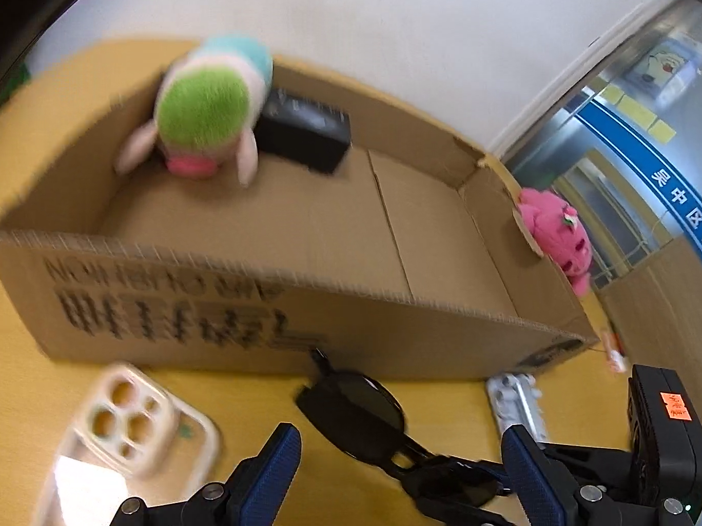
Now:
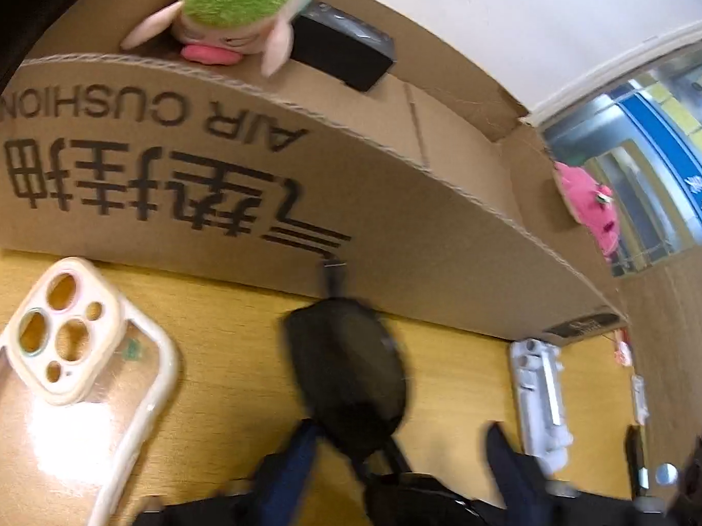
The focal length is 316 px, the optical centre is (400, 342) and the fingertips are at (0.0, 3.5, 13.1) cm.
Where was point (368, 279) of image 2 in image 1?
[356, 357]
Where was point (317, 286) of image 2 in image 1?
[318, 368]
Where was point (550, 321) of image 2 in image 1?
[518, 357]
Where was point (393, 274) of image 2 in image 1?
[374, 351]
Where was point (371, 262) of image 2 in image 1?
[355, 346]
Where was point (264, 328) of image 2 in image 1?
[284, 406]
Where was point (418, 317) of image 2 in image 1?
[402, 375]
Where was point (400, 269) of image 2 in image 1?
[375, 351]
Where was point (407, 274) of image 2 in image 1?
[385, 349]
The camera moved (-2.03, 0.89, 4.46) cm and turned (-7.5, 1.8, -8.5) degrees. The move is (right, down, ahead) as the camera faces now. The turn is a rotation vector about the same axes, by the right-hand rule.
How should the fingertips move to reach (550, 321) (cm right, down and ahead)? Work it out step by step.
Match in image 1: (518, 357)
Lens distortion: too large to triangulate
Estimated depth: about 19.5 cm
Right of the camera: about 10.1 cm
Down from the camera: about -1.4 cm
From the fingertips = (right, down, depth) - fingertips = (10.1, -1.4, 19.5) - (0.0, 3.5, 13.1) = (10.1, -4.9, 6.4) cm
Would closing now pinch that exact spot? no
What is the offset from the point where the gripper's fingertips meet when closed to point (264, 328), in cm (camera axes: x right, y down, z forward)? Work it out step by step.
Match in image 1: (284, 406)
Lens distortion: too large to triangulate
Estimated depth: about 12.5 cm
Right of the camera: about -5.8 cm
Down from the camera: about -0.6 cm
From the fingertips = (right, down, depth) - fingertips = (-5.8, -0.6, 12.5) - (0.0, 3.5, 13.1) = (-5.8, -4.1, -0.6) cm
Would closing now pinch that exact spot? no
